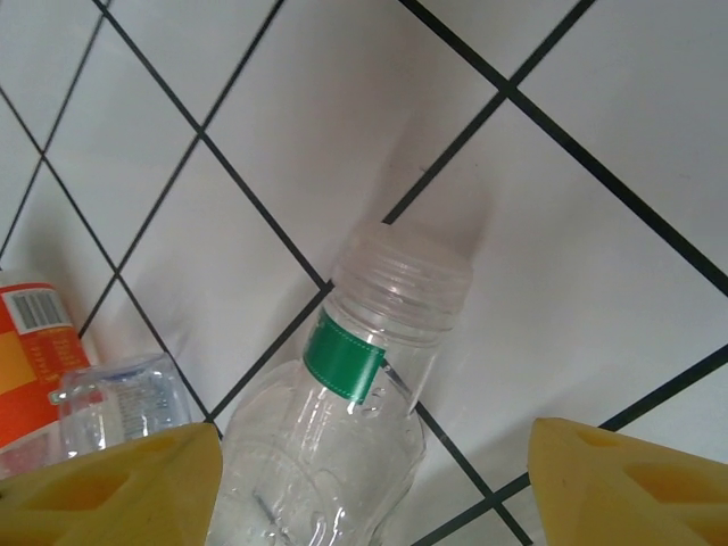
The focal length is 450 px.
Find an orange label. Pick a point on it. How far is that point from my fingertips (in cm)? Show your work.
Where the fingertips would meet: pixel (373, 443), depth: about 9.3 cm
Orange label: pixel (41, 347), depth: about 23.3 cm
Forward = object depth - fingertip depth = 23.3 - 9.3 = 14.0 cm
Right of the fingertips: about -17.1 cm
Down from the fingertips: about 0.2 cm
Straight-line distance = sqrt(forward^2 + right^2 + down^2) = sqrt(14.0^2 + (-17.1)^2 + 0.2^2) = 22.1 cm
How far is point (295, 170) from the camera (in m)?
0.19
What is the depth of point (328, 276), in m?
0.18
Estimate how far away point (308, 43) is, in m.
0.18
